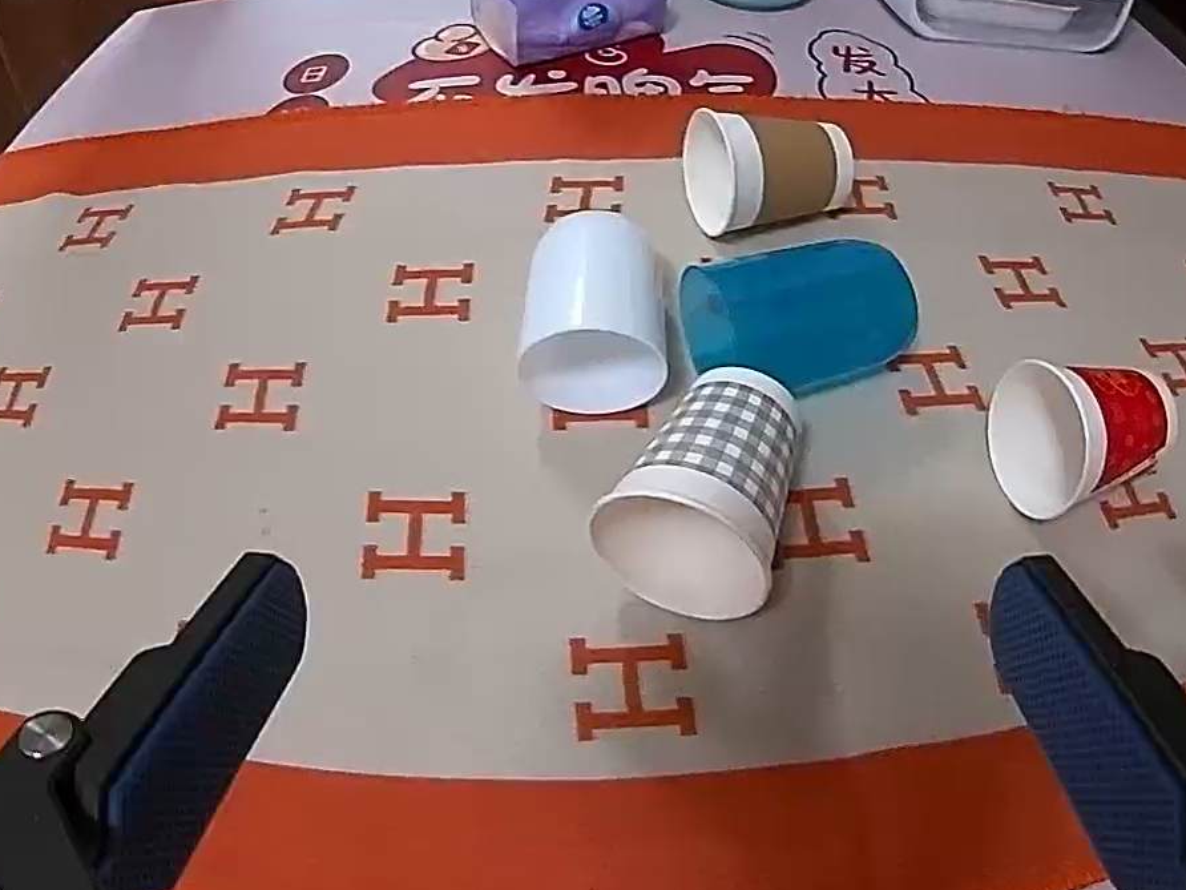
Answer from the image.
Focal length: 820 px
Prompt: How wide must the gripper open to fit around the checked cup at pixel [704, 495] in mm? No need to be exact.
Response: 62

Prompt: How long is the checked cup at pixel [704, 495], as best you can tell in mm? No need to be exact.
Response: 103

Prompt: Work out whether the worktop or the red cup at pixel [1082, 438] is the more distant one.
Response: red cup

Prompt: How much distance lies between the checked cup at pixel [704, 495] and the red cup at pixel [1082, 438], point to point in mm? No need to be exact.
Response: 169

